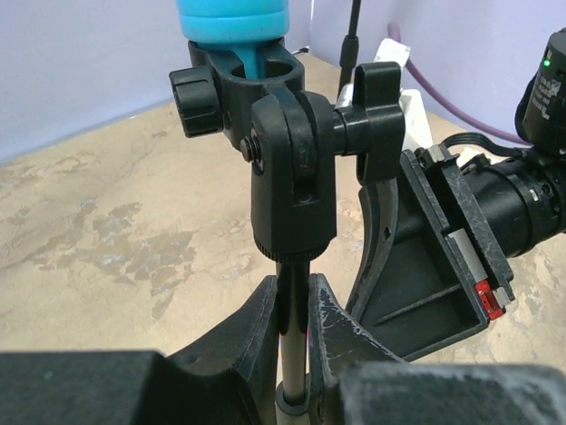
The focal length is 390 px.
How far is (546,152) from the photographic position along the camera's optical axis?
205mm

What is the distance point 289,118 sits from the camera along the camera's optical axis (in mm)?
83

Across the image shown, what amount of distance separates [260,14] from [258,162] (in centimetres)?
4.7

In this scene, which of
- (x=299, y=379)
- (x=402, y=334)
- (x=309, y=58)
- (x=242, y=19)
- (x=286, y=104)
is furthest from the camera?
(x=309, y=58)

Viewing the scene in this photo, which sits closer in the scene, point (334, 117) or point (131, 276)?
point (334, 117)

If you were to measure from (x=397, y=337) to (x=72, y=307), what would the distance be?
0.332m

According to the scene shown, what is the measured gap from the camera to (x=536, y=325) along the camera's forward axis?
1.274ft

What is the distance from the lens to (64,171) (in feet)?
1.763

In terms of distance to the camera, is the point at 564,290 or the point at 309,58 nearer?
the point at 564,290

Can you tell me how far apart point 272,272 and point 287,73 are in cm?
33.8

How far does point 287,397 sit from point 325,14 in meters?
0.843

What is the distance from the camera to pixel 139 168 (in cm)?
54.8

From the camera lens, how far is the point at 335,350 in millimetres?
78

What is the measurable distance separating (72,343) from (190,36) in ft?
1.142

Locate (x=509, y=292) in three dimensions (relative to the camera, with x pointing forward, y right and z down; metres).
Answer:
(0.181, 0.111, 0.039)

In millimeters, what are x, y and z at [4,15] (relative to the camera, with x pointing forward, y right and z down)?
(501, -335, -237)

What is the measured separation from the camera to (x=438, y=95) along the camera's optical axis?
27.29 inches

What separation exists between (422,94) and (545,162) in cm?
55.6

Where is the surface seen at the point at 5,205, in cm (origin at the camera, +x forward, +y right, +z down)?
(48.9, -32.7, -0.8)

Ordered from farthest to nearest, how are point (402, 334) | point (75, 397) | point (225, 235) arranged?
point (225, 235) → point (402, 334) → point (75, 397)

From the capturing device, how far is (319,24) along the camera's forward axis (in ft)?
2.767

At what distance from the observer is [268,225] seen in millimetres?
92
